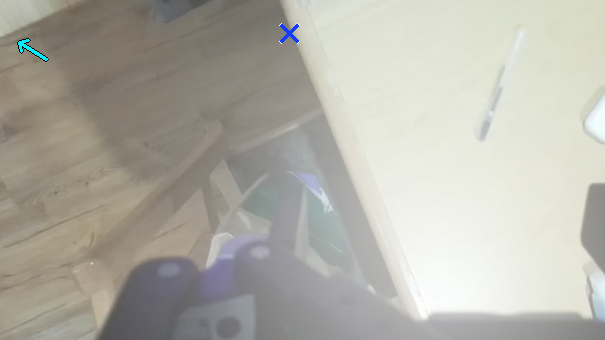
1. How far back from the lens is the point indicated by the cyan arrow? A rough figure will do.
Approx. 138 cm.
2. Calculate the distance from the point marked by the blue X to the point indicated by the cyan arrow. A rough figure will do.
Approx. 69 cm.
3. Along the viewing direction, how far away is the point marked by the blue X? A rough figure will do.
Approx. 138 cm.
